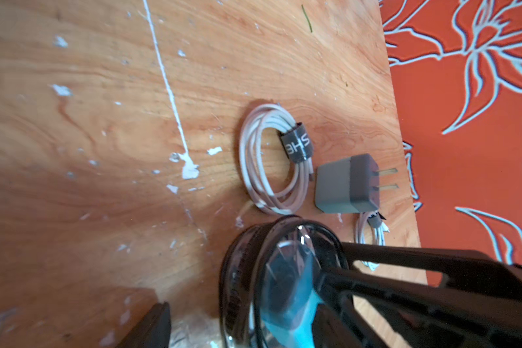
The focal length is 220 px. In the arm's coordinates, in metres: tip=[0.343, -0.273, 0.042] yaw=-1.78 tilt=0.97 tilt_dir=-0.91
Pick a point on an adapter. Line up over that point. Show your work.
Adapter: at (348, 178)
Going straight down, the gripper lands at: (239, 314)
Error right in the image ≈ 0.115 m
Error up in the image ≈ 0.076 m
Image right, in the arm's axes = (cos(yaw), sin(yaw)) = (cos(-1.78), sin(-1.78)) = (-0.208, -0.978)
Image up, in the arm's axes = (-sin(yaw), cos(yaw)) = (0.978, -0.208)
Move = error right × image right + error up × image up = 0.115 × (-0.208, -0.978) + 0.076 × (0.978, -0.208) = (0.050, -0.128) m
Target = tip + move = (0.343, -0.273) + (0.050, -0.128) = (0.393, -0.401) m
Length of the move = √(0.050² + (-0.128)²) = 0.137 m
Lined up before the move (within 0.02 m)? 0.137 ≥ 0.02, so no
